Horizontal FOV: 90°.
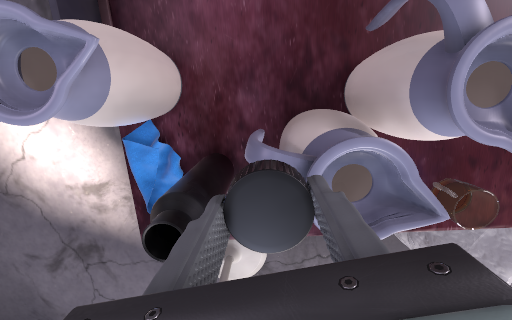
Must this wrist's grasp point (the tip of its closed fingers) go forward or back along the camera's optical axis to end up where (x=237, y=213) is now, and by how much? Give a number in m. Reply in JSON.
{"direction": "back", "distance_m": 0.020}

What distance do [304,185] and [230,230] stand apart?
0.184ft

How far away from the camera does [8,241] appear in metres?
1.425

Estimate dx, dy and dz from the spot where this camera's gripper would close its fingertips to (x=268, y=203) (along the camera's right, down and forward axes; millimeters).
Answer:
(-1, -2, -23)

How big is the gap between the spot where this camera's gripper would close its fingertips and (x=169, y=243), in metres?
0.176

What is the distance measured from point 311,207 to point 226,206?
0.053m

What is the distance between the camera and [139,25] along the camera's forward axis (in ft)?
1.559

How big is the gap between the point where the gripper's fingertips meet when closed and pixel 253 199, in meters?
0.025

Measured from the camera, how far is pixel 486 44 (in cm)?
20.5

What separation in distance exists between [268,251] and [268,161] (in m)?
0.060

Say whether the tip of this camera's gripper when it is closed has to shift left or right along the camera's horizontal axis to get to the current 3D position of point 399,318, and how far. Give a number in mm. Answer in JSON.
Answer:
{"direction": "right", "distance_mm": 19}

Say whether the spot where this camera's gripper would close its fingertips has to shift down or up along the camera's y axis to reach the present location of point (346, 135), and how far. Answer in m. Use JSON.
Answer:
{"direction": "up", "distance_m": 0.055}

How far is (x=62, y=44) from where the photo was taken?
0.779 ft

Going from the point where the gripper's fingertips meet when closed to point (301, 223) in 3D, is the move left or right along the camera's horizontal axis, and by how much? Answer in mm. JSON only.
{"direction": "right", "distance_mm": 20}

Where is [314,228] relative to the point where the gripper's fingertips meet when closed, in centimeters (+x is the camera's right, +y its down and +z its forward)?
(11.7, 11.9, 37.0)

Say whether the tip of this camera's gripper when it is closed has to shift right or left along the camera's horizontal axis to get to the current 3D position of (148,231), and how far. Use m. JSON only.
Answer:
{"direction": "left", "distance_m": 0.123}

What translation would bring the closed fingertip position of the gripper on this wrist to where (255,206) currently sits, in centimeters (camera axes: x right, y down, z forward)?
(-0.9, 0.0, -2.2)

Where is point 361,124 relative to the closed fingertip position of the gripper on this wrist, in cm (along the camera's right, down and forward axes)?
(11.7, -7.2, 12.4)

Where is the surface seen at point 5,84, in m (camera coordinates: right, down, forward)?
(-0.249, -0.075, 0.255)

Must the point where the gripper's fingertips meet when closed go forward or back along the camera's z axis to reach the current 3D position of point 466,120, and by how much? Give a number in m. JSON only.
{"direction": "forward", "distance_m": 0.035}
